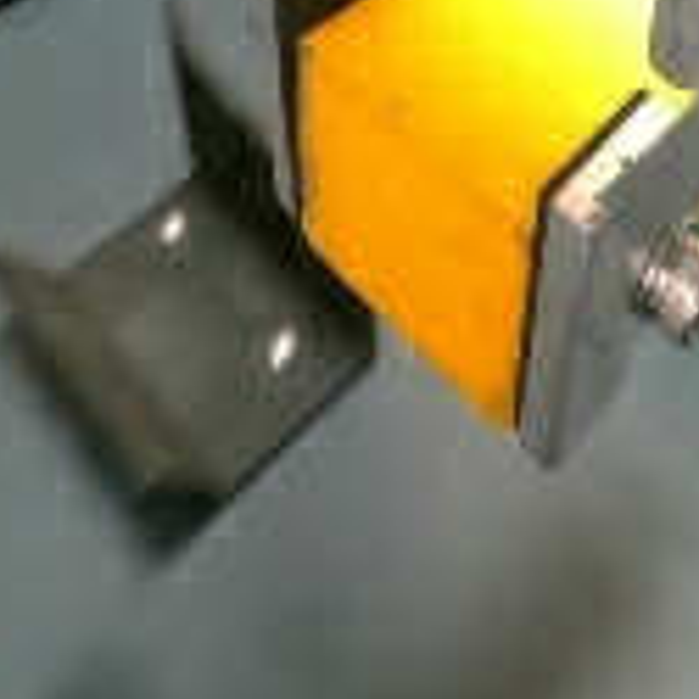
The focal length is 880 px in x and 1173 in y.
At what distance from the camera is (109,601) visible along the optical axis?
1.014ft

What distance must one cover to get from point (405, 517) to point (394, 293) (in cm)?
17.8

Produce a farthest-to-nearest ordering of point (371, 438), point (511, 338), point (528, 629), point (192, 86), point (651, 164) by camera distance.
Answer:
1. point (192, 86)
2. point (371, 438)
3. point (528, 629)
4. point (511, 338)
5. point (651, 164)

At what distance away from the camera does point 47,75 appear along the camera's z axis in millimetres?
474

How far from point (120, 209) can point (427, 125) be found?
30.9cm

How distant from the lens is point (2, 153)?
442 millimetres

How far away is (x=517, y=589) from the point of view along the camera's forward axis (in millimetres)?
303

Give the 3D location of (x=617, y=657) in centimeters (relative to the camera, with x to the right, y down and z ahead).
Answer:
(9.1, 7.9, 28.7)

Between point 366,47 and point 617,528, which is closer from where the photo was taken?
point 366,47

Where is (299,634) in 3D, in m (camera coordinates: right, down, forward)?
(-0.017, 0.074, 0.299)

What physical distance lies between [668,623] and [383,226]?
199 millimetres

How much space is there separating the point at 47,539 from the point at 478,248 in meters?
0.242

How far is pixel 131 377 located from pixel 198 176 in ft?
0.311

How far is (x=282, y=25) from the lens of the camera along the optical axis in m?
0.146

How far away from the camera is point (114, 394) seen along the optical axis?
12.70 inches

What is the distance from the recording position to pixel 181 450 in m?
0.324

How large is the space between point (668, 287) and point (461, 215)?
32 mm

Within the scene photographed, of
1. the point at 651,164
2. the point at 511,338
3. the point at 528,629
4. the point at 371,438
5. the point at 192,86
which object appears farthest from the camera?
the point at 192,86

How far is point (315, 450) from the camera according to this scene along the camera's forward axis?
0.340 metres

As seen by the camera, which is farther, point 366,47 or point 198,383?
point 198,383

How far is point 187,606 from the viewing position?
0.307 m

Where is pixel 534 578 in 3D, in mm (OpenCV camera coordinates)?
(66, 62, 305)

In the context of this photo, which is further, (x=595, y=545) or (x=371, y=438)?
(x=371, y=438)
